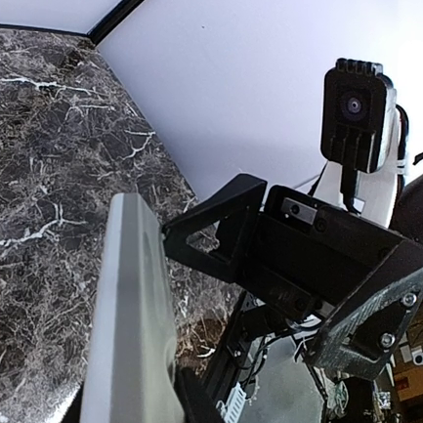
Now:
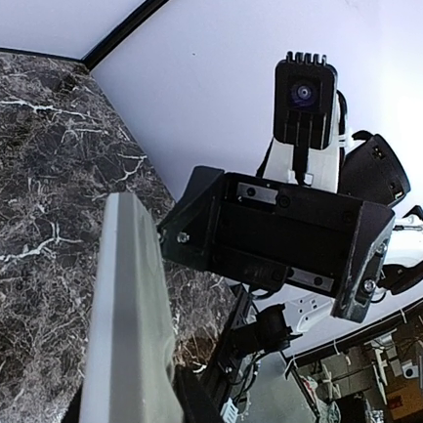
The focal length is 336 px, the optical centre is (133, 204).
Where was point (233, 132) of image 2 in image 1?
[245, 107]
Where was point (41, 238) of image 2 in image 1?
[43, 221]
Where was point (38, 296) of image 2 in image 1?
[40, 281]
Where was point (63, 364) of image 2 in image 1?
[66, 352]
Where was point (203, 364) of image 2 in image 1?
[212, 348]
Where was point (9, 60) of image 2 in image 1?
[10, 36]
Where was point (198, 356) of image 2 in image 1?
[207, 339]
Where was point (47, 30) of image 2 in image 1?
[49, 5]
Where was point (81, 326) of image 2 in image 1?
[85, 312]
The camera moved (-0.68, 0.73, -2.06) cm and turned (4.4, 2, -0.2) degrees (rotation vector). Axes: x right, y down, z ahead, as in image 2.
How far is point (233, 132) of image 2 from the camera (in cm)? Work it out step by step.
In image 1: (245, 107)
Lens distortion: too large to triangulate
Depth by eye ~ 76.1 cm
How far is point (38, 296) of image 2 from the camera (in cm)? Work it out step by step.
In image 1: (40, 281)
Lens distortion: too large to triangulate
Depth by eye ~ 38.1 cm
